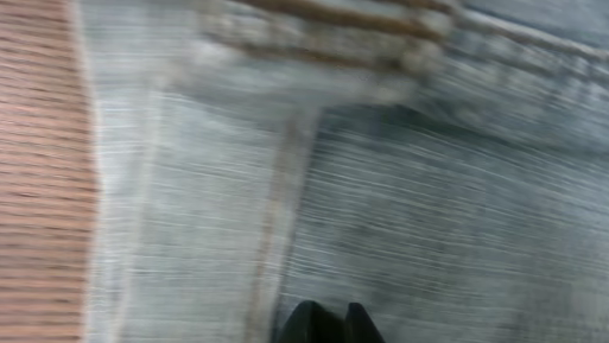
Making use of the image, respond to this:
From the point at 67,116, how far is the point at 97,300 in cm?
4.0

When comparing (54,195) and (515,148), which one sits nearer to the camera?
(54,195)

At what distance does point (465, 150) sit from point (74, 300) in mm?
102

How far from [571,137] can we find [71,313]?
14.0 cm

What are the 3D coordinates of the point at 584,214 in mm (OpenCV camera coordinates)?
(87, 13, 112)

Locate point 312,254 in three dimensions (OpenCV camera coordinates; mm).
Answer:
(2, 21, 96)

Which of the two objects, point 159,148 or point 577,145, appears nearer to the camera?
point 159,148

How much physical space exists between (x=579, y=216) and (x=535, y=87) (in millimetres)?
42

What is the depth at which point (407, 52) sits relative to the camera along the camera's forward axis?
0.099 meters

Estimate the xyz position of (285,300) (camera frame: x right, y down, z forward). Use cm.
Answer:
(-0.5, 3.2, 9.5)

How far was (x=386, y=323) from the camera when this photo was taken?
10.0 cm

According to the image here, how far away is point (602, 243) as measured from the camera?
11.3 centimetres

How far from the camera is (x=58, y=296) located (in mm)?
86

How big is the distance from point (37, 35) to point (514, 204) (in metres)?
0.125

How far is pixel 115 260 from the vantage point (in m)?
0.086

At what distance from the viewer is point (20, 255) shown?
0.086 m

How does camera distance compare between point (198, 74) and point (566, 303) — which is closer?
point (198, 74)

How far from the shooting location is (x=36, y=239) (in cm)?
8.6

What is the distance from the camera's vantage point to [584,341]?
11.2cm

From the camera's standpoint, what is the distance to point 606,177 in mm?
114

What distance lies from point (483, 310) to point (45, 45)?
0.414 feet
